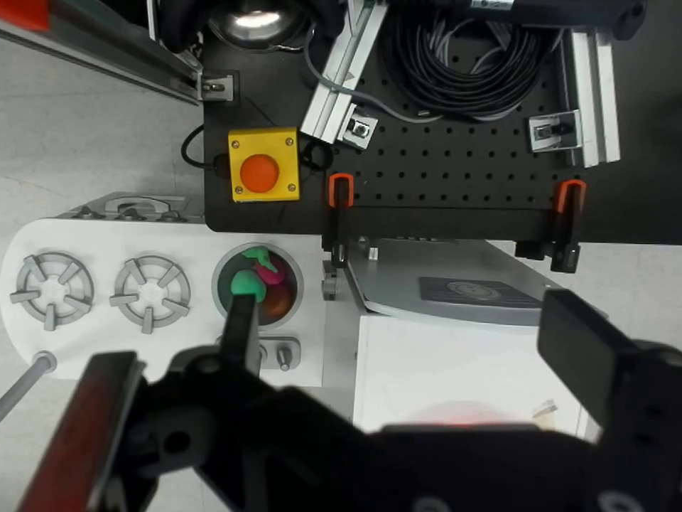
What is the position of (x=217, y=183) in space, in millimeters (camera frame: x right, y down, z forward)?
(-146, -86, 609)

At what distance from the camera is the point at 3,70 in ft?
4.055

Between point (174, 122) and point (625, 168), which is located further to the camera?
point (174, 122)

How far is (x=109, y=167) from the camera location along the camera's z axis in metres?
1.309

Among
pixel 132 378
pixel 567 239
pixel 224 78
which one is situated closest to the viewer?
pixel 132 378

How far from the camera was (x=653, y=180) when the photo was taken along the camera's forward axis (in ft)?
2.123

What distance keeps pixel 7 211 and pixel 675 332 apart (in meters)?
1.853

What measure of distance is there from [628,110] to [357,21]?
33.3cm

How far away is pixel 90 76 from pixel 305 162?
0.932m

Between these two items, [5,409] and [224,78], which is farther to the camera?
[5,409]

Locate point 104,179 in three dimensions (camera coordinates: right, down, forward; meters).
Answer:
(-0.616, -0.199, 1.316)

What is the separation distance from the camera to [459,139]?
1.995 ft

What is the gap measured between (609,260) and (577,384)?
148.0 centimetres

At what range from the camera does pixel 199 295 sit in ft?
3.050

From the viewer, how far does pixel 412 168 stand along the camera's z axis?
0.615 metres

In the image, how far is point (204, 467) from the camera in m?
0.113

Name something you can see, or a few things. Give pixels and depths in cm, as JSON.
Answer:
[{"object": "white counter", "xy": [172, 235], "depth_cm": 90.0}, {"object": "yellow-and-red button box", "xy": [239, 152], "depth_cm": 54.3}]

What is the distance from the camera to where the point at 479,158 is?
617mm
